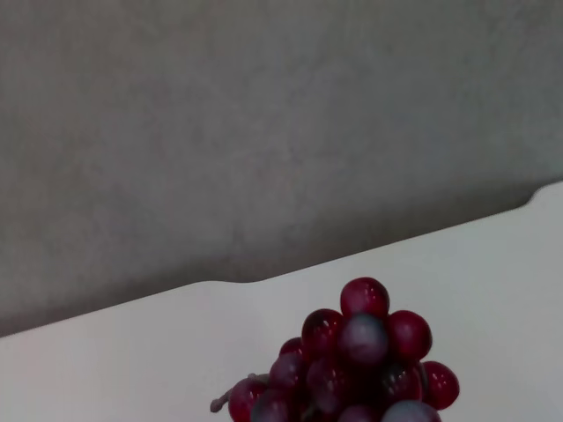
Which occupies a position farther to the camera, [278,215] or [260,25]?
[278,215]

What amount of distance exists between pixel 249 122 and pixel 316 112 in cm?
5.9

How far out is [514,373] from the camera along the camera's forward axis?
1.305ft

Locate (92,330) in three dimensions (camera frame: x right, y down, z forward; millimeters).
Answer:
(-161, 102, 458)

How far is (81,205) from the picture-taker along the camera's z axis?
426 mm

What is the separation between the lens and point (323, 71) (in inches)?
17.17

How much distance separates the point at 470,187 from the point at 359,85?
19.4cm

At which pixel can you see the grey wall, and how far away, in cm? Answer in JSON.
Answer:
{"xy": [263, 132], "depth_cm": 44.6}

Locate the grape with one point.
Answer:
(351,366)

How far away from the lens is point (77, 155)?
402 mm

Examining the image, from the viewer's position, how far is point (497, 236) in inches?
21.38

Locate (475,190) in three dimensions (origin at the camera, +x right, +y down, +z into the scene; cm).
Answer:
(20.6, -2.2, 57.7)

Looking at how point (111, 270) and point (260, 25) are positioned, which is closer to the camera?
point (260, 25)

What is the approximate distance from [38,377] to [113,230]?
12.7 cm

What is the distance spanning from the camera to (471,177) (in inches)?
22.24

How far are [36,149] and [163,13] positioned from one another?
0.439 ft

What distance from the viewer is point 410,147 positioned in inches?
20.12

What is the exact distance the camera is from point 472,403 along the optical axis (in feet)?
1.245

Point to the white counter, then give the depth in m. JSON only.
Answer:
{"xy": [131, 360], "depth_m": 0.427}

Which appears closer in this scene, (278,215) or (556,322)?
(556,322)
